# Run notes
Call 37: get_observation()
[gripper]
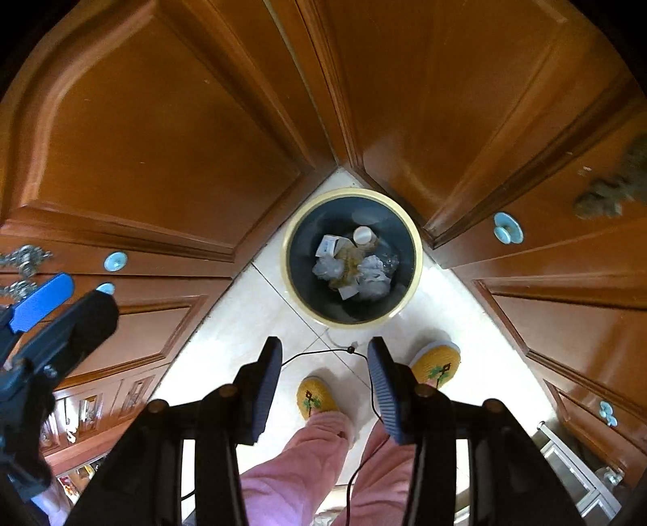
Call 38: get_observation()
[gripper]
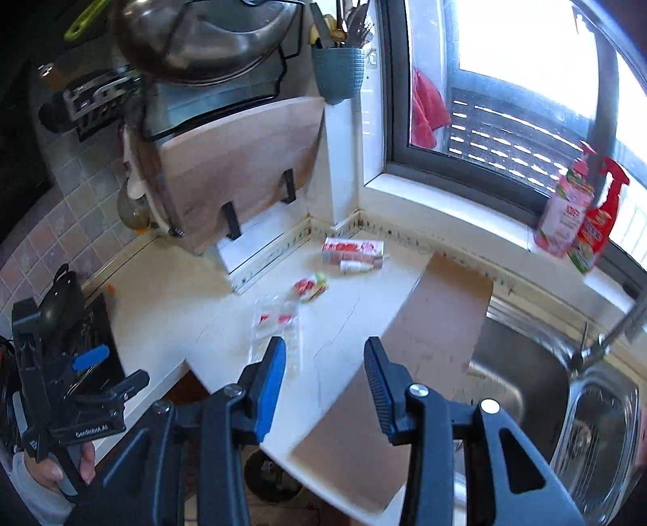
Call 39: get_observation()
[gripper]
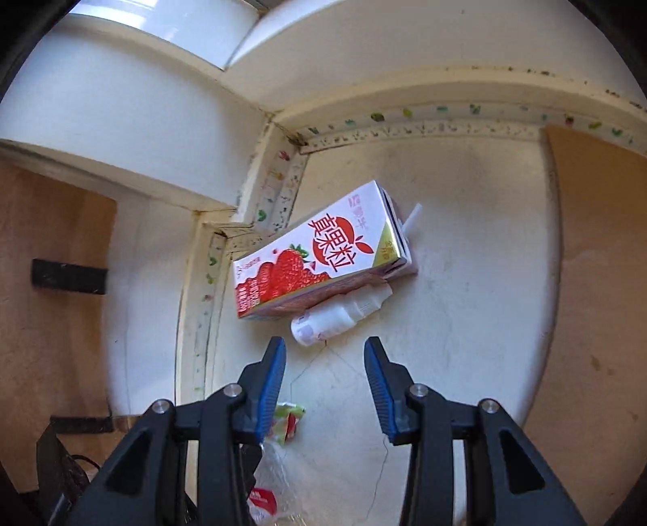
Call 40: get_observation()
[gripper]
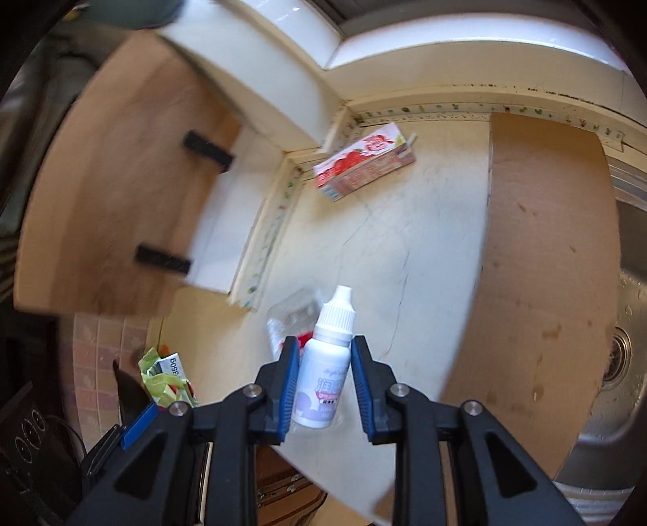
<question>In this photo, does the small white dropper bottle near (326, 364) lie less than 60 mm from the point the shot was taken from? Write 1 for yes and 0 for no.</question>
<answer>0</answer>
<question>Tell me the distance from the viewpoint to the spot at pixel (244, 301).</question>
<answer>402 mm</answer>
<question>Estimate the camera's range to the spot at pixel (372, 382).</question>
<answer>87 mm</answer>
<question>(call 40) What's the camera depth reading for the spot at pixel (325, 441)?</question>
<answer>252 mm</answer>
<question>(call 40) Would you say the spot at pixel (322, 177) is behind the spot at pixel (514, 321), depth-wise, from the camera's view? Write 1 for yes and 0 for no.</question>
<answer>1</answer>
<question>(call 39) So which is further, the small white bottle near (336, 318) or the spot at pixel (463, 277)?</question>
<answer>the small white bottle near (336, 318)</answer>
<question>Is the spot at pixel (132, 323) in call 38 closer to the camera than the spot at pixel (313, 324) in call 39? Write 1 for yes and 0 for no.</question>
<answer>0</answer>
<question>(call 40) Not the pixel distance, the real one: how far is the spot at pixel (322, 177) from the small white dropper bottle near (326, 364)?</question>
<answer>252 mm</answer>
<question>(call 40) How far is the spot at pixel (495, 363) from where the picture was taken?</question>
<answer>161 mm</answer>
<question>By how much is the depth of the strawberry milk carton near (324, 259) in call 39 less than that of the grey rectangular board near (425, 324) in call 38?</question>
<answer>284 mm</answer>
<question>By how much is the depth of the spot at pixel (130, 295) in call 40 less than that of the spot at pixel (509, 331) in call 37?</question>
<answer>210 mm</answer>
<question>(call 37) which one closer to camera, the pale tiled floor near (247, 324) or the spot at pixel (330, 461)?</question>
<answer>the spot at pixel (330, 461)</answer>
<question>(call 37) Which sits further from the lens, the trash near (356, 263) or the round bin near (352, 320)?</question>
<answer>the trash</answer>
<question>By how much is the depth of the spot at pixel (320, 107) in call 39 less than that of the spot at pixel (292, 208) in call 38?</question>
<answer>421 mm</answer>
